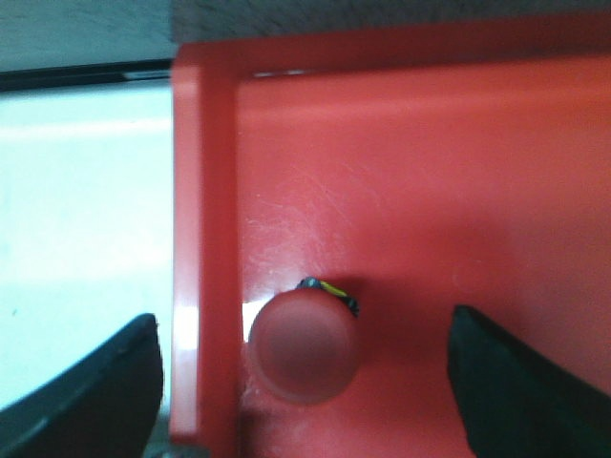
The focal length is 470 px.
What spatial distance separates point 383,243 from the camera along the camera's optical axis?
0.764ft

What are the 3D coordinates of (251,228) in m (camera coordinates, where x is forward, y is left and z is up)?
(0.237, 0.026, -0.005)

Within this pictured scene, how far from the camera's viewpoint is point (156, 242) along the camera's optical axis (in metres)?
0.244

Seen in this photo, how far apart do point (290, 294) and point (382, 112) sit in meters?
0.123

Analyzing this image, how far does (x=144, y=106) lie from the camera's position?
25.3 cm

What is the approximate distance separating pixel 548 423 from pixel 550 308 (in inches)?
6.65

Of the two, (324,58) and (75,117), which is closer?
(324,58)

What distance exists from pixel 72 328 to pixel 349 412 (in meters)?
0.145

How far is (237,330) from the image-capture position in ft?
0.737

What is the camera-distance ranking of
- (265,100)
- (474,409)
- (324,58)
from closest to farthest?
(474,409) < (324,58) < (265,100)

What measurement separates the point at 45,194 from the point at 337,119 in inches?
6.27

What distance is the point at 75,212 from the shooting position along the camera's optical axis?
0.817 ft

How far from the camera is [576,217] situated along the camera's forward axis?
227 millimetres

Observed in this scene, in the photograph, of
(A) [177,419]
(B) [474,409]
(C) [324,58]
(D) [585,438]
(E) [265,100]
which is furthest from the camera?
(E) [265,100]

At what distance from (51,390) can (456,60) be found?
21.5 cm

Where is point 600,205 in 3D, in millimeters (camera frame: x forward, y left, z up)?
(227, -142, 6)

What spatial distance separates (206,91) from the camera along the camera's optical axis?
0.715ft

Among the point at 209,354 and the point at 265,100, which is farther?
the point at 265,100

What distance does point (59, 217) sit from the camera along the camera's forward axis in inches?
9.82

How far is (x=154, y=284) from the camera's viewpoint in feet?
0.789

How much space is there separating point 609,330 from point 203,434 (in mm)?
188

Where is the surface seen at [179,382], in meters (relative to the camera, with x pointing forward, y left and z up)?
(0.198, 0.052, -0.069)
